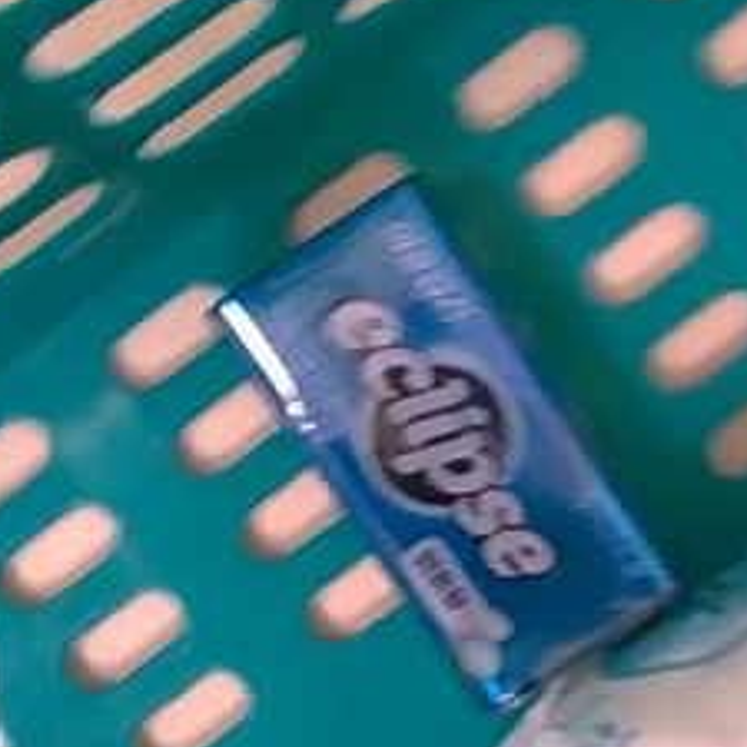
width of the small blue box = 3.5 cm
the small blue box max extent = 7.5 cm
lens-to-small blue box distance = 19.7 cm
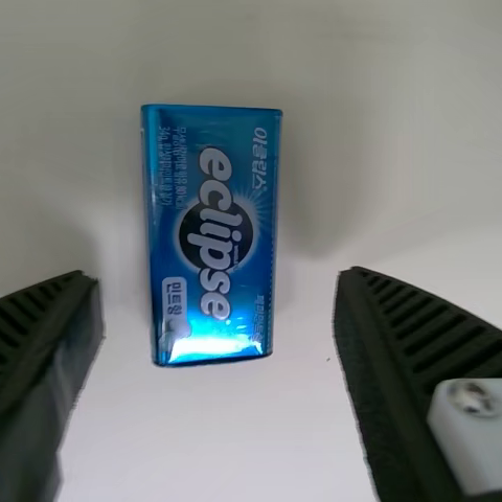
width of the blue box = 3.5 cm
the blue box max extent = 7.2 cm
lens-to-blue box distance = 10.6 cm
